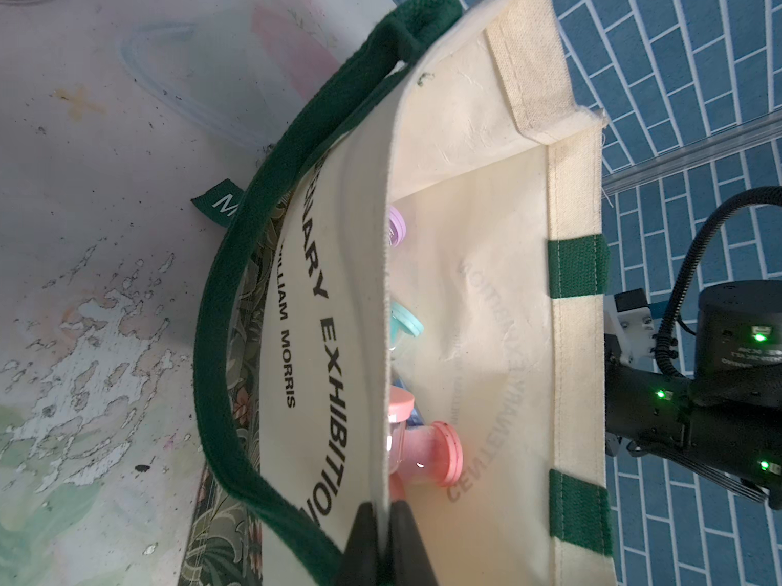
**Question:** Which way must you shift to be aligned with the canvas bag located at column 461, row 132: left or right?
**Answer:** right

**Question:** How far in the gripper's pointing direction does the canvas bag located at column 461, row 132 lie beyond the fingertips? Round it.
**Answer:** 17 centimetres

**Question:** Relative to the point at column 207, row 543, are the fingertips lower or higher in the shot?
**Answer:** higher

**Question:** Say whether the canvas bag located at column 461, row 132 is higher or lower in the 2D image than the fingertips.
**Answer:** higher

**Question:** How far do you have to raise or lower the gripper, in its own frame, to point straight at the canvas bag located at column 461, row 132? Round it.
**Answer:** up: 8 centimetres

